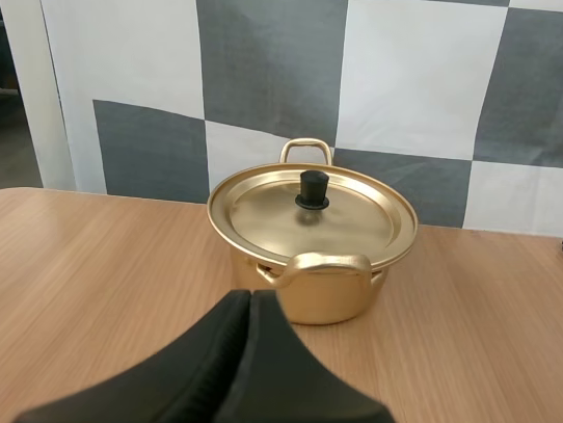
**Question:** What distance separates the lid @ (x=344, y=218) from the camera?
**Answer:** 321 mm

**Question:** How far is the point at (x=481, y=180) from where the picture was taken?
**Answer:** 447 mm

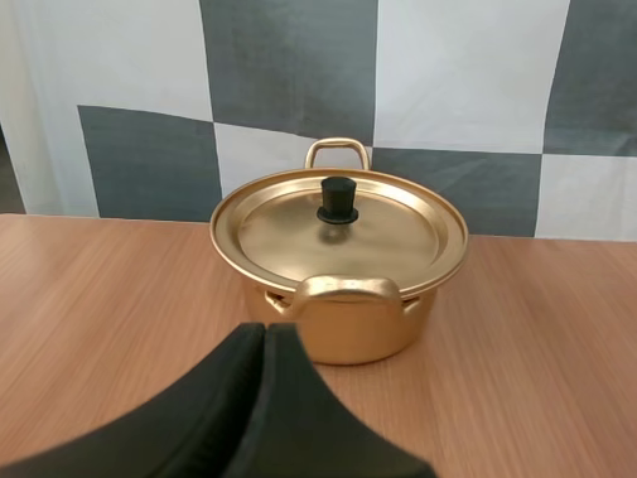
**Question:** What distance separates the point at (x=49, y=143) from the camera?
**Answer:** 530 mm

**Question:** How far is the golden pot @ (x=344, y=314) from where the picture was taken?
**Answer:** 280 mm

